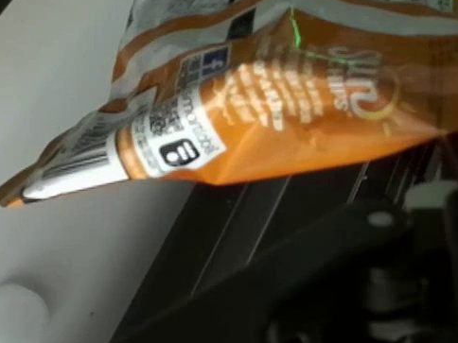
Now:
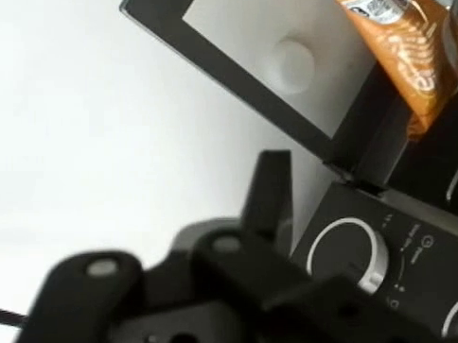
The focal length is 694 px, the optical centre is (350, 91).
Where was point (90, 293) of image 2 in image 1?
on the gripper
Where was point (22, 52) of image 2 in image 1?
out of view
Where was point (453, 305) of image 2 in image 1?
out of view
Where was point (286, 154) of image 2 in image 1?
moved
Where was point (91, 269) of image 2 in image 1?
on the gripper
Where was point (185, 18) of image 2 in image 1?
out of view
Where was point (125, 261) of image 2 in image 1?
on the gripper
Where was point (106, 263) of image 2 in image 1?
on the gripper
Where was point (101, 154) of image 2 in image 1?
out of view
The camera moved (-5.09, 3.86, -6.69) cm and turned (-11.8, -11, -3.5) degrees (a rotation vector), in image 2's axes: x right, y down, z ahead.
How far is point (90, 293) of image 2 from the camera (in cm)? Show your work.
Same point in image 1: it moves with the camera, so can't triangulate
Depth by eye ≈ 10.0 cm
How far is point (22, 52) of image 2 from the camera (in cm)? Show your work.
Same point in image 1: out of view, so can't triangulate
Depth by eye ≈ 30.7 cm
